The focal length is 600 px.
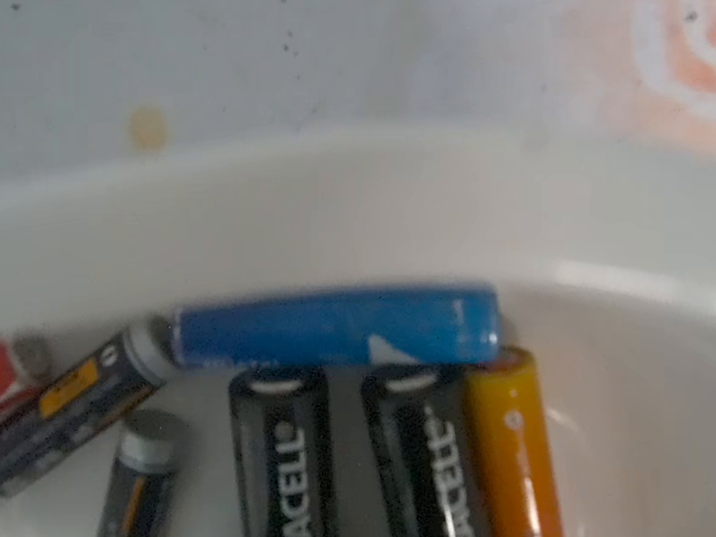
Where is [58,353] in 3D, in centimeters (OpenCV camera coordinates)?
(-4.4, 1.2, 8.5)

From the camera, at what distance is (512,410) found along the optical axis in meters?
0.085

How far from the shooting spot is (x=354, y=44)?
81 millimetres

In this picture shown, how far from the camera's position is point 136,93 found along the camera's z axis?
80 millimetres

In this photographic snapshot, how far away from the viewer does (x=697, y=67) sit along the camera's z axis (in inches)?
3.28

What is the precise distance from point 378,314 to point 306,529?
0.029m

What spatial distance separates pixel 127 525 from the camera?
86 mm

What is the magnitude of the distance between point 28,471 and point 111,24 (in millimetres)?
61

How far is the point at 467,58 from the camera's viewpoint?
0.082 meters

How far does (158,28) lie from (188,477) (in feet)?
0.199

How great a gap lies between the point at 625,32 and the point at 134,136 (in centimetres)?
6.7

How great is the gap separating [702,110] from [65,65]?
87 millimetres

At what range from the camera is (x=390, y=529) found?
0.089m

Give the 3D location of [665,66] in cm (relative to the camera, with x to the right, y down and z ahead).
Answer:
(4.0, -2.5, 8.3)

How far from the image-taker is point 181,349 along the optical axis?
0.082m

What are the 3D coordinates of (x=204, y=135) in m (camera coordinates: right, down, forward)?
(-0.022, -0.017, 0.082)

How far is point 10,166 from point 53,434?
0.118 feet

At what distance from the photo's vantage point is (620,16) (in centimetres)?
8.2
